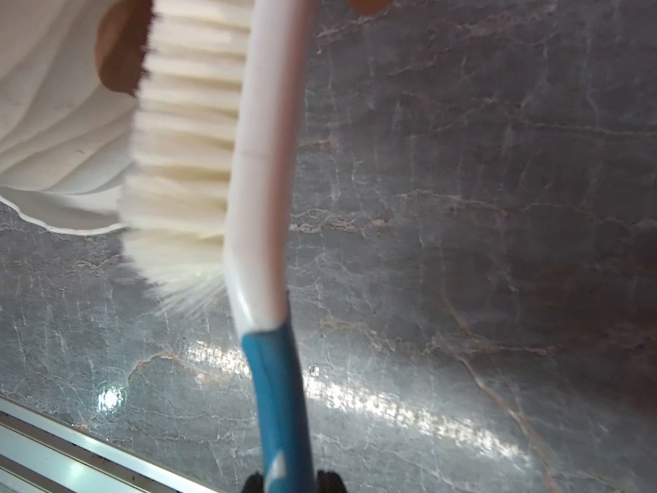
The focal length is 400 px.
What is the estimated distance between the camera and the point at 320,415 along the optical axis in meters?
0.20

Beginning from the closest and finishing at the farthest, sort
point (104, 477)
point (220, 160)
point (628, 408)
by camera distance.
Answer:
point (220, 160) < point (628, 408) < point (104, 477)

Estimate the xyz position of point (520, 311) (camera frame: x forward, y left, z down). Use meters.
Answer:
(0.176, -0.080, 0.026)

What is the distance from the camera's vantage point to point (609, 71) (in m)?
0.17

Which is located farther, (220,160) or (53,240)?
(53,240)

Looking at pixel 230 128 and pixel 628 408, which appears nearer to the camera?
pixel 230 128

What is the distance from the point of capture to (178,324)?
0.711 feet

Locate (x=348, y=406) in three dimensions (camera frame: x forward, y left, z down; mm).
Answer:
(193, -9, 73)

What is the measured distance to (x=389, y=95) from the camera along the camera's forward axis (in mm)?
191

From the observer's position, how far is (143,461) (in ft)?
0.73

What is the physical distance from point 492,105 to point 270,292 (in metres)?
0.15

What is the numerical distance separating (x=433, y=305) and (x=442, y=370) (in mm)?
28

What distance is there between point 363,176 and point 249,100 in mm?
123

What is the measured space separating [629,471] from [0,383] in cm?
35.9

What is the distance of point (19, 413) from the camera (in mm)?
247

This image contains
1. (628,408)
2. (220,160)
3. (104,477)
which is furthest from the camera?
(104,477)

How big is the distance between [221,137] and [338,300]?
124mm

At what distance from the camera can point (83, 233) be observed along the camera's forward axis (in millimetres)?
231

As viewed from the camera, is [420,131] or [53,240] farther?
[53,240]

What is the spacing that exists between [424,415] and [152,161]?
15.8cm

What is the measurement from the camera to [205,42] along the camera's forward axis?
0.09m

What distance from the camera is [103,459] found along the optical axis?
0.763 feet

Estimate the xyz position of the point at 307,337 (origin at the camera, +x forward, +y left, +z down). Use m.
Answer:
(0.198, 0.011, 0.043)
